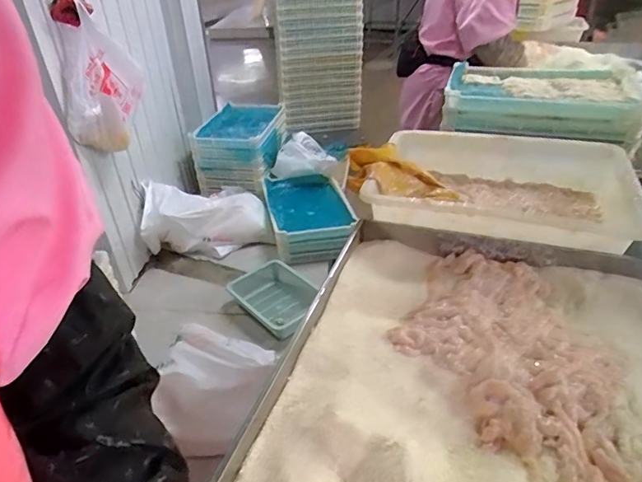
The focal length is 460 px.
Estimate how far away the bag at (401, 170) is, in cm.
98.9
